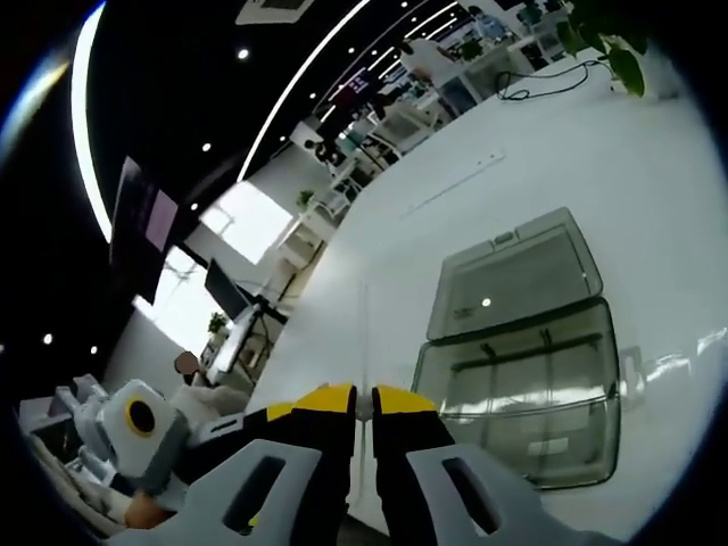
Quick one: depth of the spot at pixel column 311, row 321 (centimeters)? 60.0 cm
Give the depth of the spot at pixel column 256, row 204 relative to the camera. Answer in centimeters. 504.1 cm
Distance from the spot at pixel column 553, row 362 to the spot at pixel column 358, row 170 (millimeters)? 4386 mm
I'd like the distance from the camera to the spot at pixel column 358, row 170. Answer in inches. 158.5 in
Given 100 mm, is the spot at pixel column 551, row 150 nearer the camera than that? No
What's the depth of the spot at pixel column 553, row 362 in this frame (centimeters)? 13.8 cm
